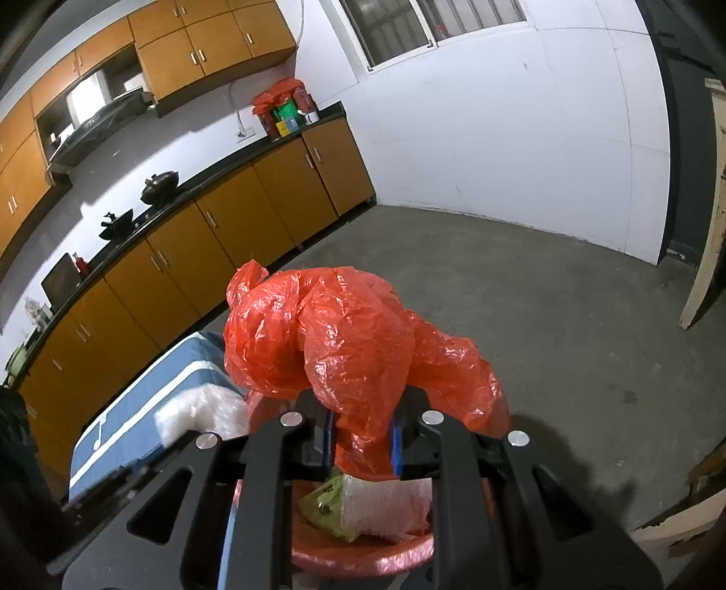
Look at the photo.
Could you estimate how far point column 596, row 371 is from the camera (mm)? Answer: The depth is 555 mm.
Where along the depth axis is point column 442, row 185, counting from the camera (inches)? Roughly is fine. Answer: Its depth is about 58 in.
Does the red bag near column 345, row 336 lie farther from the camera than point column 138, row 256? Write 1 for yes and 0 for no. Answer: 0
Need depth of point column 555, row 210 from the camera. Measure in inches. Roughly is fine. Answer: Approximately 39 in.
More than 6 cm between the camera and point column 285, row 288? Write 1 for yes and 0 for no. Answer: 1
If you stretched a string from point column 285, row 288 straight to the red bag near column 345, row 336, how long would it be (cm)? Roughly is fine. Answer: 4 cm
